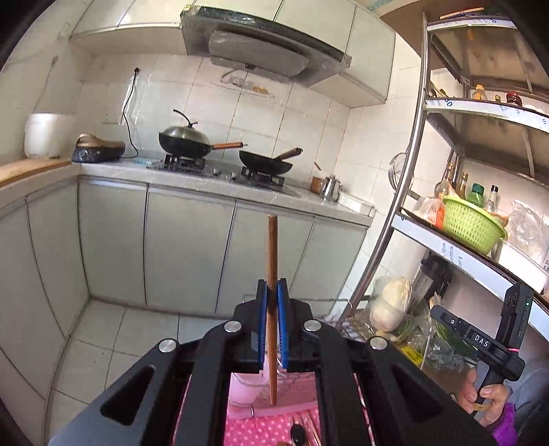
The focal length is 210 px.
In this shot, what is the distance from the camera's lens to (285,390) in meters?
0.34

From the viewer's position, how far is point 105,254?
2.608 feet

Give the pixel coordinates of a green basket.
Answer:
(470,223)

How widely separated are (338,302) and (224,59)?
5.954ft

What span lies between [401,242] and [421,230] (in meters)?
0.53

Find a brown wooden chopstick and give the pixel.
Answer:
[272, 254]

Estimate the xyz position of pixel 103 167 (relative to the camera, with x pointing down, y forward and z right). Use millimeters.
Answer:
(-272, 653, -713)

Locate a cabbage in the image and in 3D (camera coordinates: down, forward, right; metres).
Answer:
[391, 302], at (0.214, 0.547, 0.363)

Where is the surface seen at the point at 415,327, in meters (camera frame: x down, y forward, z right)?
(0.322, 0.542, 0.483)

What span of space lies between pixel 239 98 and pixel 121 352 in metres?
1.62

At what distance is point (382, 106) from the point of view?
3.570 feet

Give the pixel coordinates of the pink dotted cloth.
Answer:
(257,429)

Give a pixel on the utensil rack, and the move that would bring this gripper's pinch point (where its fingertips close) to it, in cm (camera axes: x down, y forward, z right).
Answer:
[245, 388], offset (20.1, 12.4, -4.0)

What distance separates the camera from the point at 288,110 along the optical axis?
1315mm

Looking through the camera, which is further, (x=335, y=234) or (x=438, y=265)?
(x=335, y=234)

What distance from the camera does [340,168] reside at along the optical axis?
1.50 meters

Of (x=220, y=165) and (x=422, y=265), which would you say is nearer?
(x=422, y=265)

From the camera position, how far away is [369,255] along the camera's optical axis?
113.3cm

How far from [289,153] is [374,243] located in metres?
0.69

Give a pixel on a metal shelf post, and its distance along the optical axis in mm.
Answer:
(405, 185), 534 mm

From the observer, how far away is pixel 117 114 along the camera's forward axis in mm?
968

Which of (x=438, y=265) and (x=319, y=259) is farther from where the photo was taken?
(x=319, y=259)

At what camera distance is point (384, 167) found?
42.92 inches
